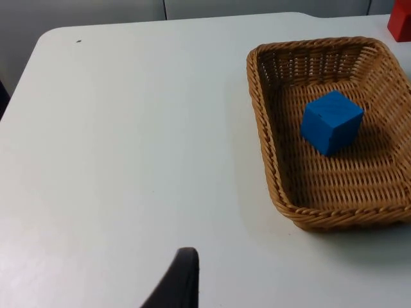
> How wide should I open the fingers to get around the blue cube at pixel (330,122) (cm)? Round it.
My estimate is 8cm.
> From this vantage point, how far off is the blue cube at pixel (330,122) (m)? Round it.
Roughly 0.47m from the viewpoint.
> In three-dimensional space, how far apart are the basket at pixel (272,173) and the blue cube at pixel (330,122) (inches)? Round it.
Roughly 4in in a straight line.
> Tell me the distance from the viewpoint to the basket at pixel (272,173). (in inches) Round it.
That's 17in.
